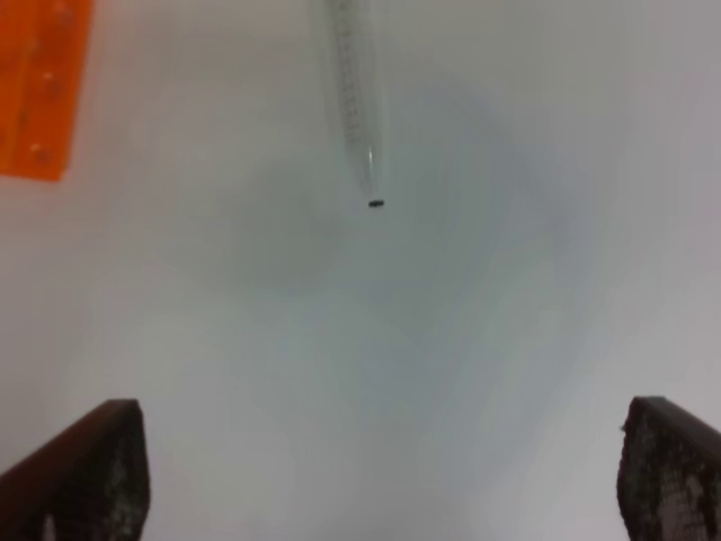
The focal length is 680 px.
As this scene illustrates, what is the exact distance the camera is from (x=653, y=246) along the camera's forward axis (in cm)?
35.3

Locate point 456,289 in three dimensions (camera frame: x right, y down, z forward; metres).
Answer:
(0.049, 0.009, 0.355)

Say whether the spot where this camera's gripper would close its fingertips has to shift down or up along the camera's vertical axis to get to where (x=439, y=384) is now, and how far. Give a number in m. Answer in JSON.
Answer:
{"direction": "down", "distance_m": 0.028}

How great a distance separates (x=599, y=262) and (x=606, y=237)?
13mm

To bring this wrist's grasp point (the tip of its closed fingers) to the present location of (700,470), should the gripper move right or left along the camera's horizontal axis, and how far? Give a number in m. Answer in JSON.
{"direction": "right", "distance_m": 0.048}

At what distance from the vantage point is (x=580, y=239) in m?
0.354

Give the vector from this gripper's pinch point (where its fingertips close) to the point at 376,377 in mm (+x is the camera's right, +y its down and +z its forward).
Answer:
(5, 25, 235)

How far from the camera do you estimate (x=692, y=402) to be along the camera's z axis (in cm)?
34.8

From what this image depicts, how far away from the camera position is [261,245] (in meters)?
0.361

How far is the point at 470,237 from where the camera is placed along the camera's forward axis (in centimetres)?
35.7

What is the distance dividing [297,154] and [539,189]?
5.01 inches

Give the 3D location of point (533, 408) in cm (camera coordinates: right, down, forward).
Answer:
(8.7, 7.0, 35.1)

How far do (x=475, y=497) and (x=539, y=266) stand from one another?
4.80 inches

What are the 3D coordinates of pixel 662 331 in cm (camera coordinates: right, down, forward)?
(15.2, 3.1, 35.0)

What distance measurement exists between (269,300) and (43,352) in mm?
122

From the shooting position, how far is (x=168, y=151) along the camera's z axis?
0.366 meters

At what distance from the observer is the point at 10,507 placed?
0.290 ft

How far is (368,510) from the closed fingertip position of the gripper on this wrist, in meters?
0.249

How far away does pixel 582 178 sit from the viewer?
1.169 ft

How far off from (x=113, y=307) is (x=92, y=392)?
1.80 inches

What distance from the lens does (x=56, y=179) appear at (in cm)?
36.4

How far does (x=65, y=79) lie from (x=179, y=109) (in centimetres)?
5.7
